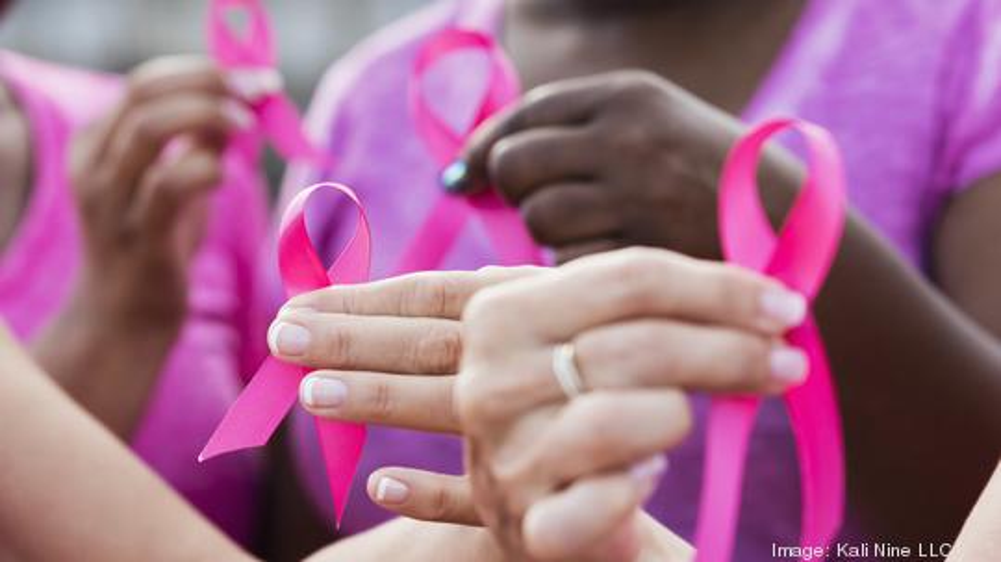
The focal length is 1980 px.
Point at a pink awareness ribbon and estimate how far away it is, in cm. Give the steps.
Position in the image: (288, 377)
Endpoints: (325, 184), (336, 514)
Apparent size = √((336 - 325)² + (514 - 184)²) = 330 px
Real size ≈ 12.0 cm
Distance from the camera = focal length · real size / apparent size = 1980 · 12.0 / 330 = 72.0 cm
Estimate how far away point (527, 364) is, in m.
0.611
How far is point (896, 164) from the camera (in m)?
0.983
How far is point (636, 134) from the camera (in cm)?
86.4
